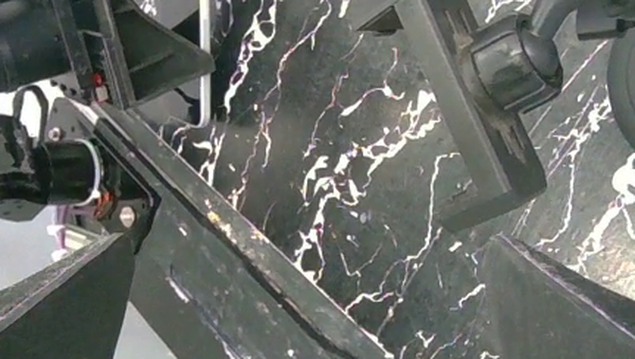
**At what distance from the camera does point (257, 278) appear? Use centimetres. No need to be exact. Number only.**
51

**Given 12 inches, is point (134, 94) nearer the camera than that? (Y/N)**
N

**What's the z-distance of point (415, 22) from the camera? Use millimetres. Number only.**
174

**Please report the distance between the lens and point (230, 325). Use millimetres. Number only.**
525

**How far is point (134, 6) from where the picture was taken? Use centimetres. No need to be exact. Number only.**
40

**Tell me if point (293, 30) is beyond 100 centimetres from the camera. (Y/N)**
N

